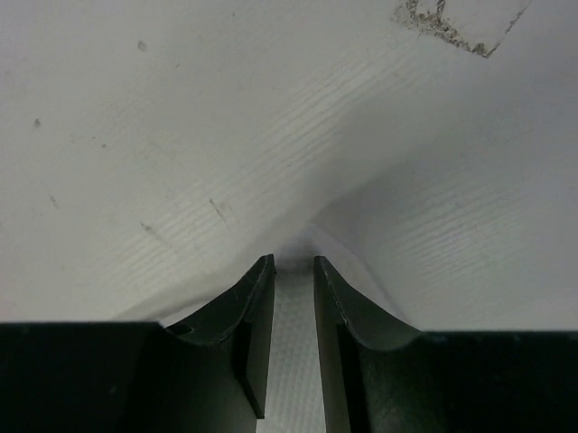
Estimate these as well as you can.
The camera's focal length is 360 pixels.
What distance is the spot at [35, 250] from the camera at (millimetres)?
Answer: Approximately 207 mm.
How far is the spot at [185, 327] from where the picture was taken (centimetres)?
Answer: Approximately 7.7 cm.
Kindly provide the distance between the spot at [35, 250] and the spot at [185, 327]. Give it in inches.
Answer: Approximately 7.3 in.
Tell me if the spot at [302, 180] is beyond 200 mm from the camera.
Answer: No.
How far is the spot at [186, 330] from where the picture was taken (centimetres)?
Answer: Approximately 7.4 cm.
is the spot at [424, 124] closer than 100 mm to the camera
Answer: No.
